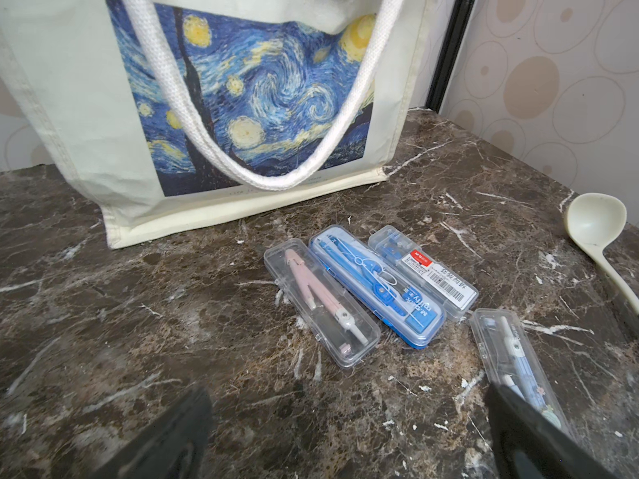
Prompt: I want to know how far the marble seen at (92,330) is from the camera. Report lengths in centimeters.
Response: 22.7 centimeters.

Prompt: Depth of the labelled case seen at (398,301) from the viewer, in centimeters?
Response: 26.3 centimeters.

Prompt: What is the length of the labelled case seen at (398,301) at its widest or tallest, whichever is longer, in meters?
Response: 0.157 meters.

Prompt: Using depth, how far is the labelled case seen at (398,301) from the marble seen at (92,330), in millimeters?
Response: 262 millimeters.

